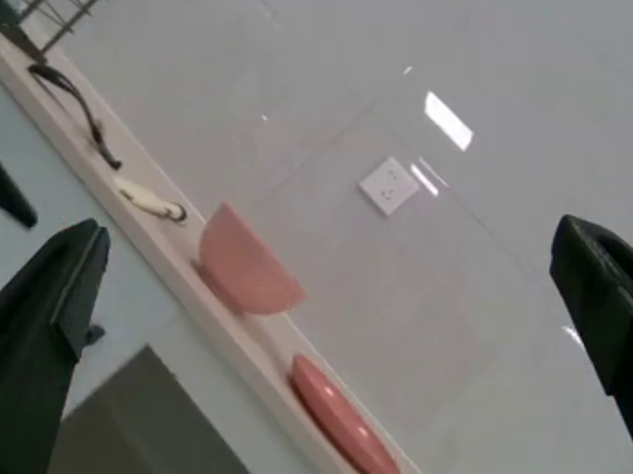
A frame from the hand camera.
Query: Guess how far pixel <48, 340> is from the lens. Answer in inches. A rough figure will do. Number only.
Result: 4
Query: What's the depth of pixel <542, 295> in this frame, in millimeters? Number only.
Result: 1111
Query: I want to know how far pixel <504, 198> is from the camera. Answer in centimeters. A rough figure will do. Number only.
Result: 115
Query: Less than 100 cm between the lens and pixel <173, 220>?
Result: Yes
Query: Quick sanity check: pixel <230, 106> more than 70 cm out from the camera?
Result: Yes
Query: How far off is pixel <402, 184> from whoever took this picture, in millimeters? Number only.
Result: 1177
